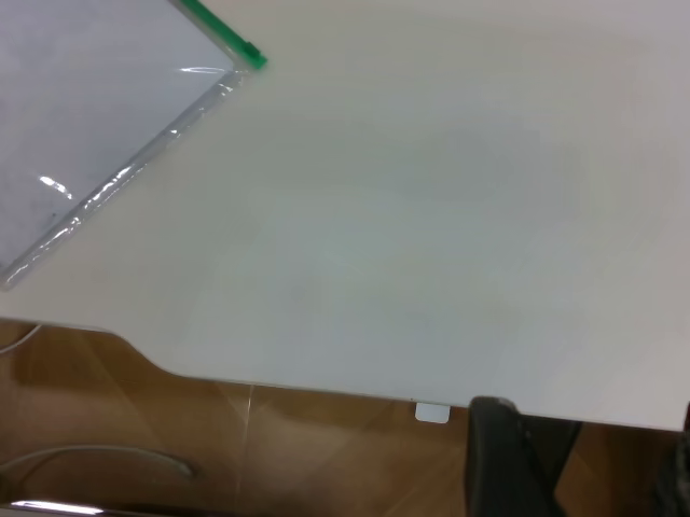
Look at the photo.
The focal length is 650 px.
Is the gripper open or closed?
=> It looks open
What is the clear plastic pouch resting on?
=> The white tabletop
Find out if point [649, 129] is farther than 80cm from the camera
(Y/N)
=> N
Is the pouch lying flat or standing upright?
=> The pouch is lying flat.
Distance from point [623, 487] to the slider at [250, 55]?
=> approx. 109.6cm
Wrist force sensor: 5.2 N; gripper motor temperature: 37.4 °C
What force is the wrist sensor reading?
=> The wrist force sensor reads 5.2 N.
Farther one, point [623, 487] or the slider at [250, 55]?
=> point [623, 487]
